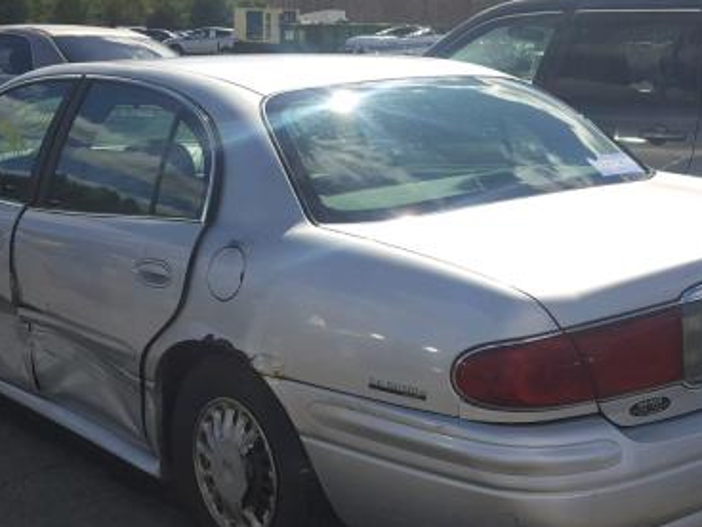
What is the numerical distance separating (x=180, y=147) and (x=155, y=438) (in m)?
0.94

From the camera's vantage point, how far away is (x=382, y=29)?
6238 centimetres

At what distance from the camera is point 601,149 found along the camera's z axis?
404cm

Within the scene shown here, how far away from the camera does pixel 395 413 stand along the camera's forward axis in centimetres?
283

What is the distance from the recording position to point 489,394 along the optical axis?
106 inches

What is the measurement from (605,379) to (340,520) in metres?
0.90

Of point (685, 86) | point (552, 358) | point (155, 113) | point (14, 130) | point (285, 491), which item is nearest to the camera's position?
point (552, 358)

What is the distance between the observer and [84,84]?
4200 mm

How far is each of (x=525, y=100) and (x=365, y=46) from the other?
3865cm

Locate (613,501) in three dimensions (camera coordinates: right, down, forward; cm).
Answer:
(62, 56, 269)

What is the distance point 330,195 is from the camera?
331cm

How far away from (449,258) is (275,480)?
84 centimetres

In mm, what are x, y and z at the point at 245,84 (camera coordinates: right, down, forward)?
(-343, -575, 3716)

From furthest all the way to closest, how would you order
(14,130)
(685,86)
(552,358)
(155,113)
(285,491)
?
(685,86) → (14,130) → (155,113) → (285,491) → (552,358)

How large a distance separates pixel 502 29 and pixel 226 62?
3.32m

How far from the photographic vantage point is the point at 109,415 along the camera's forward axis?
3.91 m

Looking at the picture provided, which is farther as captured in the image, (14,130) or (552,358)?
(14,130)

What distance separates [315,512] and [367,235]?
792mm

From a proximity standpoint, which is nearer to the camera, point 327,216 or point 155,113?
point 327,216

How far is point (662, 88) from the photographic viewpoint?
626 cm

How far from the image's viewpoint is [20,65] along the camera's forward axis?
11090 mm

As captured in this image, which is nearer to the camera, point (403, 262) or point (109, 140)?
point (403, 262)

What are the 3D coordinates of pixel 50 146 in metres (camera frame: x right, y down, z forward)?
(-1.11, -0.43, 4.24)
